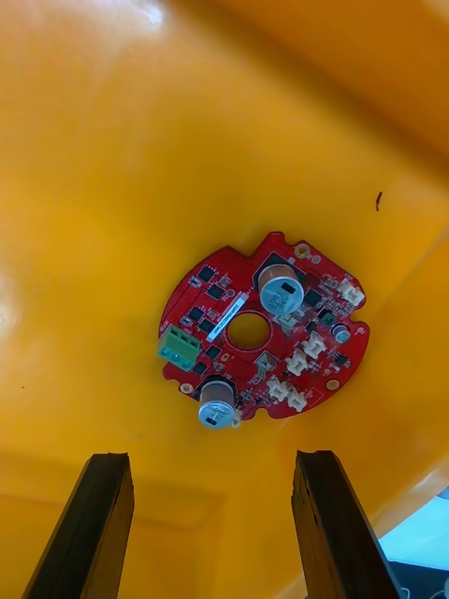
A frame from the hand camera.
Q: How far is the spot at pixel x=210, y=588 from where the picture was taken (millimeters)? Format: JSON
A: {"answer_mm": 219}
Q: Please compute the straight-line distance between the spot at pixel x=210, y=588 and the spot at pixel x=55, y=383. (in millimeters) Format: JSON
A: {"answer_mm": 159}
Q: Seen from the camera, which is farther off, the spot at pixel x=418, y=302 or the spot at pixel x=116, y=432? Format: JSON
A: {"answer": "spot at pixel x=116, y=432"}
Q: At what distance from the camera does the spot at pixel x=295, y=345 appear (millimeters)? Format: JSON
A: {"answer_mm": 164}
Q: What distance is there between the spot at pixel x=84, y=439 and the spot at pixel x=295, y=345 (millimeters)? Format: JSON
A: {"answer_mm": 124}
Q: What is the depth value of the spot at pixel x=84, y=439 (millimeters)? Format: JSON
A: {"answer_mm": 197}
